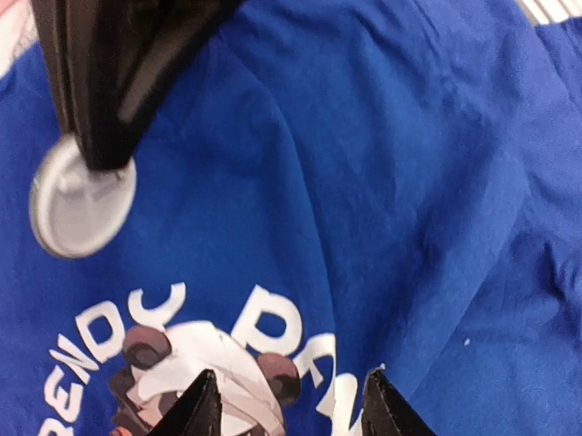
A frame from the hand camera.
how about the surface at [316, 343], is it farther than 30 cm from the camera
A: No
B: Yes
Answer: A: No
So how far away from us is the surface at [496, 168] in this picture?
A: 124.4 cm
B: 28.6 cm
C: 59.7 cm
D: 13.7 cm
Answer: D: 13.7 cm
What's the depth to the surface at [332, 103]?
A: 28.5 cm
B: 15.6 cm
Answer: B: 15.6 cm
